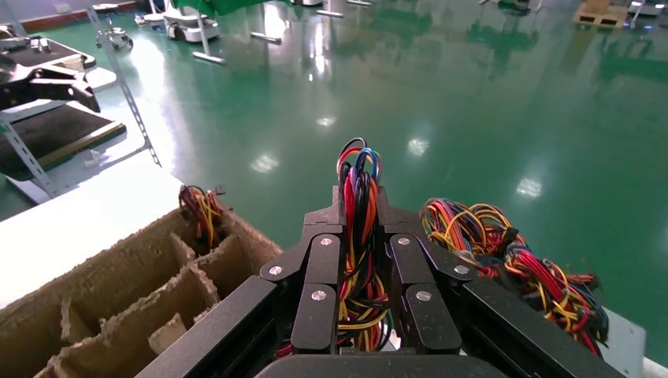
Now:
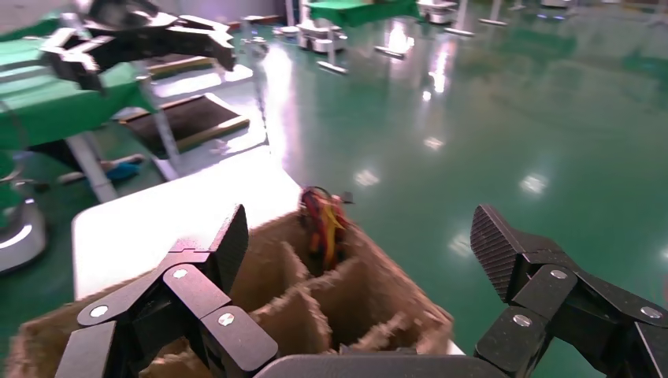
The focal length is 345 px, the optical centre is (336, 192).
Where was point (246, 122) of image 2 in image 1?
[122, 127]
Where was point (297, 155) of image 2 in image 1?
[186, 154]
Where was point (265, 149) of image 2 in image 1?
[148, 153]
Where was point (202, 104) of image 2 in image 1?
[63, 113]
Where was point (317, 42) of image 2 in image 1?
[187, 31]
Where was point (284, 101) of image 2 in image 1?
[162, 99]
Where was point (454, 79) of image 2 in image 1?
[334, 60]
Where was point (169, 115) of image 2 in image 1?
[20, 129]
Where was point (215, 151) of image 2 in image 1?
[90, 163]
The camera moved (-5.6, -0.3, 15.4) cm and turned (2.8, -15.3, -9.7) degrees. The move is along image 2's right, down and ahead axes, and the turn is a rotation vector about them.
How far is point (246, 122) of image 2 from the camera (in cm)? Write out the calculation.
Same point in image 1: (122, 127)
Lens distortion: small
With the camera's turn undone = (122, 127) rotated by (-2.8, 15.3, 9.7) degrees = (245, 127)
Shift in y = 127 − 122 = 5 px, too small to triangulate
Estimated depth ≈ 190.4 cm
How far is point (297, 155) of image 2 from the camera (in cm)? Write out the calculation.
Same point in image 1: (186, 154)
Lens distortion: small
With the camera's turn undone = (186, 154) rotated by (-2.8, 15.3, 9.7) degrees = (293, 158)
Shift in x = 293 − 297 = -4 px, too small to triangulate
Estimated depth ≈ 252.6 cm
